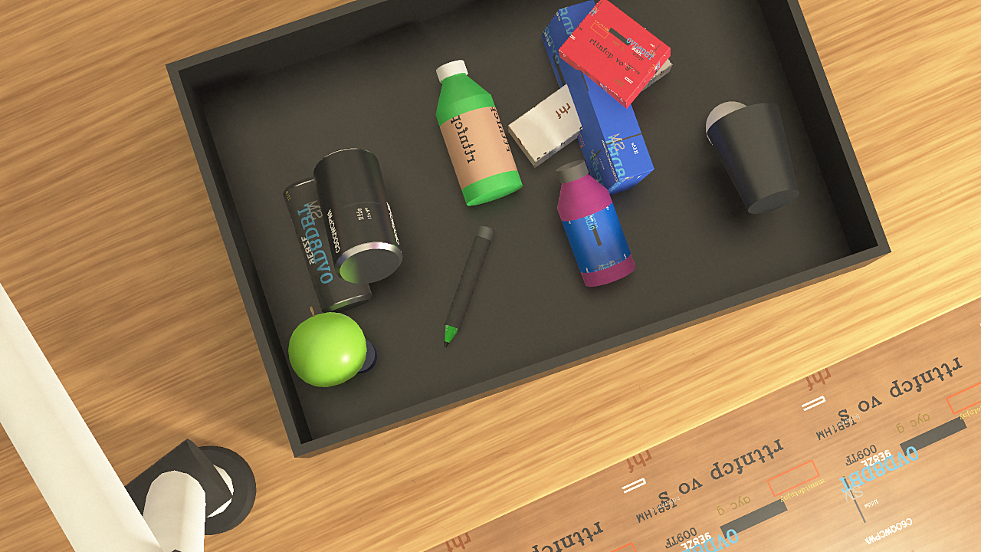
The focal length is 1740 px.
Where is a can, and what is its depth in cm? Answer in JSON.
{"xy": [357, 215], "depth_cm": 165.1}
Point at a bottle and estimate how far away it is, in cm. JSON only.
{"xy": [592, 226], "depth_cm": 170.9}
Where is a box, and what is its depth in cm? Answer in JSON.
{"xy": [598, 113], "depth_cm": 170.1}
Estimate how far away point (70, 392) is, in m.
1.77
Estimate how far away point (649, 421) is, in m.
1.76
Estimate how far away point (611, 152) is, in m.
1.70
